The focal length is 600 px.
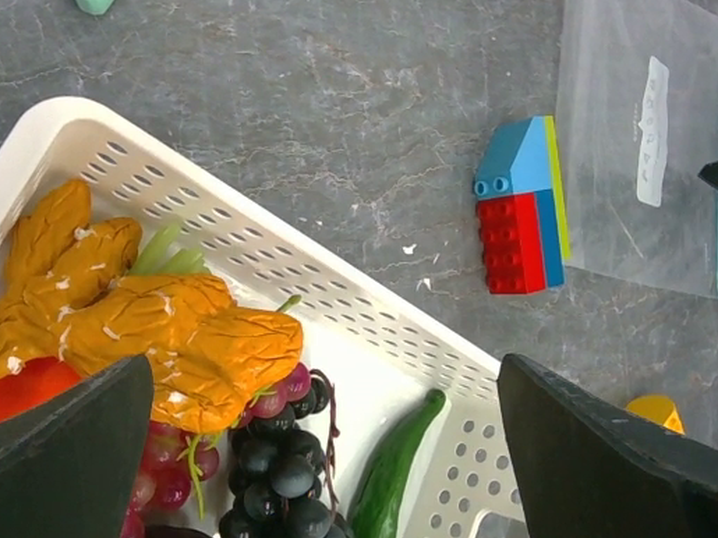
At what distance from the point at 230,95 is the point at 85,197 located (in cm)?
9.9

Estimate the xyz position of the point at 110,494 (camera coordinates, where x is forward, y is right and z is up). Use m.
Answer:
(0.116, -0.050, -0.045)

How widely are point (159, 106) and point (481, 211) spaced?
214mm

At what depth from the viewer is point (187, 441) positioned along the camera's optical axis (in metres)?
0.235

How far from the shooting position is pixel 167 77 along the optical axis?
29.1cm

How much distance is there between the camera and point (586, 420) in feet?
0.326

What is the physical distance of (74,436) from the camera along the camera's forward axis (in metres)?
0.100

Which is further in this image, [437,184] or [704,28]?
[704,28]

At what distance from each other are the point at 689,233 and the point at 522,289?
0.265 metres

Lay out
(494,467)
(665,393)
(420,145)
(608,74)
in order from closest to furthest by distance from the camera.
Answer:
(494,467) < (420,145) < (608,74) < (665,393)

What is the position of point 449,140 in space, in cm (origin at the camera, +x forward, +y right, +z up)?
(39.6, 5.8, 8.3)

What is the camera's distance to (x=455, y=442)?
36.4cm

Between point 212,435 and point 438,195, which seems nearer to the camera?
point 212,435

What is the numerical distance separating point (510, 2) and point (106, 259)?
1.117 ft

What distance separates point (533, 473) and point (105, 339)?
6.11 inches

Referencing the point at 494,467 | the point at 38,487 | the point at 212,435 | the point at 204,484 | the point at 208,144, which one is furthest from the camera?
the point at 494,467

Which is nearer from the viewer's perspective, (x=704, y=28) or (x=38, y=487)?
(x=38, y=487)

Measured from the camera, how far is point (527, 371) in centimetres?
12.8

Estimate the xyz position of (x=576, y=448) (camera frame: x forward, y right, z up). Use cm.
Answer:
(10.2, 3.6, -3.0)

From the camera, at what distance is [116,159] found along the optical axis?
218 millimetres

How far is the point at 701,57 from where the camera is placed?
582 mm

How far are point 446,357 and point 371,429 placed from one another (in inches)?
3.00

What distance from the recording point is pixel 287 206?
1.070 feet
